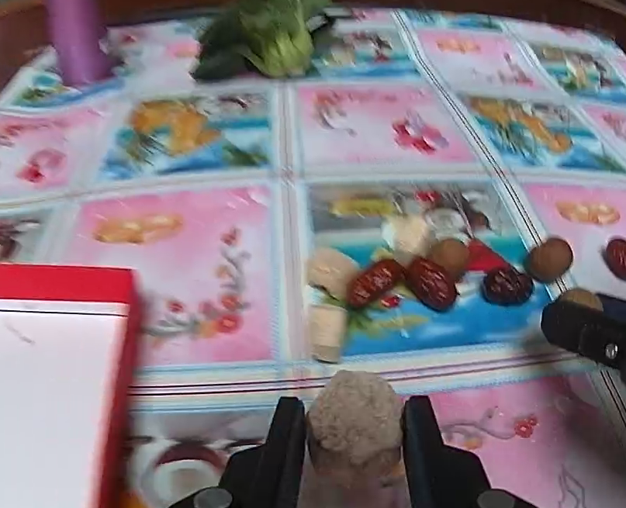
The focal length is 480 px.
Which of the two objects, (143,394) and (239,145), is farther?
(239,145)

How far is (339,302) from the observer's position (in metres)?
0.225

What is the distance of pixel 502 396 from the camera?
18.6 centimetres

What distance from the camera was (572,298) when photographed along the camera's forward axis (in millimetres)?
168

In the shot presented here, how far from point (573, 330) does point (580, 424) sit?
5.3cm

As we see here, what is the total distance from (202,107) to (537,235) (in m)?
0.272

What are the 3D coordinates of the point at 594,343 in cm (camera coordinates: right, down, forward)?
(9.7, 3.0, 14.2)

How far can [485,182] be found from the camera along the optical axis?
0.298m

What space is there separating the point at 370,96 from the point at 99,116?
0.232 meters

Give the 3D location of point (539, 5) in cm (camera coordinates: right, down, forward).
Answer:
(64.6, -75.1, 115.8)

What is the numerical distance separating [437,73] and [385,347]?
337 millimetres

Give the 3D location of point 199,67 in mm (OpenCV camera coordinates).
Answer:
(-101, -166, 392)

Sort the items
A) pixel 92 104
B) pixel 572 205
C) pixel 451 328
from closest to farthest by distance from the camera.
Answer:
pixel 451 328
pixel 572 205
pixel 92 104

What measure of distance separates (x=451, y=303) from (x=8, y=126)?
0.404 meters

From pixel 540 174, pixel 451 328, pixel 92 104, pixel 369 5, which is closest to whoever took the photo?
pixel 451 328

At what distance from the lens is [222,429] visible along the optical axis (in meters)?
0.176

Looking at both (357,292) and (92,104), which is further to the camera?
(92,104)

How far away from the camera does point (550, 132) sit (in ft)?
1.194

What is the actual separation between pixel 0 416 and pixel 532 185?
33.7 centimetres

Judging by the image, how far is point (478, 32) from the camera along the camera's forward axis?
0.516m

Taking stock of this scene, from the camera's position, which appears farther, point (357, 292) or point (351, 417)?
point (357, 292)

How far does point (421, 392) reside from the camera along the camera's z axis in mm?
188

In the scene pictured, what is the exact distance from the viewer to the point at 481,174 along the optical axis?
0.304 m
